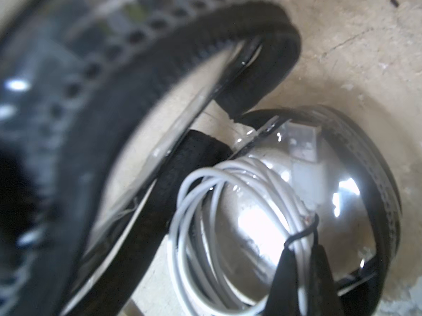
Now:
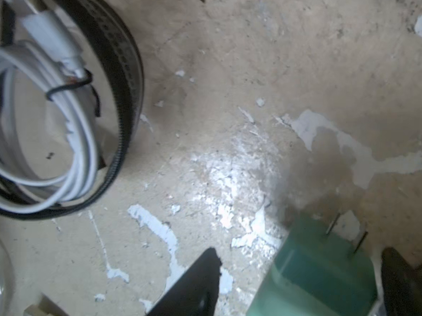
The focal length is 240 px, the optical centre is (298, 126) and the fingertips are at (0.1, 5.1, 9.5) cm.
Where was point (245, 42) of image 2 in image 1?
out of view
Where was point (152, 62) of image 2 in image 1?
[315, 68]
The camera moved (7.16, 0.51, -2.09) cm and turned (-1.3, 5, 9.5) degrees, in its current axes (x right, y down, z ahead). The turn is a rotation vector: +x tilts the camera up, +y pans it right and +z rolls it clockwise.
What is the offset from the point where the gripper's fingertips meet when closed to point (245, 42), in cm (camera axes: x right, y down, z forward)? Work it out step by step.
In image 1: out of view, so can't triangulate
Estimated depth ≈ 11.9 cm
Right of the camera ≈ -2.6 cm
Down from the camera ≈ -3.9 cm
Offset = (right, down, depth) - fingertips = (-2.6, -3.9, 11.9) - (0.1, 5.1, 9.5) = (-2.7, -9.0, 2.4) cm
Between the fingers? no
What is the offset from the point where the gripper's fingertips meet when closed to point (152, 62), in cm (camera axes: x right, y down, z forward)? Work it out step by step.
In image 1: (315, 68)
Lens distortion: small
Corrected for the turn = (315, 68) rotated by (1.3, -5, -9.5) degrees = (284, 62)
Disparity in x = 284 - 152 = 132 px
Pixels from centre = 284 - 298 = -14 px
Depth = (focal length * move right - pixels from centre * move ahead) / disparity = (240 * 7.16 - (-14) * (-2.09)) / 132 = (1718.4 - 29.26) / 132 = 1689.14 / 132 = 12.8 cm
Right of the camera ≈ -7.8 cm
Down from the camera ≈ -3.2 cm
Offset = (right, down, depth) - fingertips = (-7.8, -3.2, 12.8) - (0.1, 5.1, 9.5) = (-7.9, -8.3, 3.3) cm
Between the fingers? no
